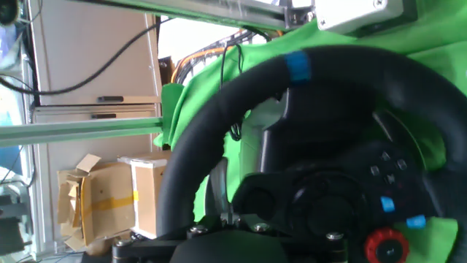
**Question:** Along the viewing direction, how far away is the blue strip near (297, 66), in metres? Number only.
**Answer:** 0.235

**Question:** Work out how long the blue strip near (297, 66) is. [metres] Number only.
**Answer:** 0.023

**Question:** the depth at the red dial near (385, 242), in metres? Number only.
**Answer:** 0.263

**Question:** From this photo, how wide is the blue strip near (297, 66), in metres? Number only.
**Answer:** 0.016

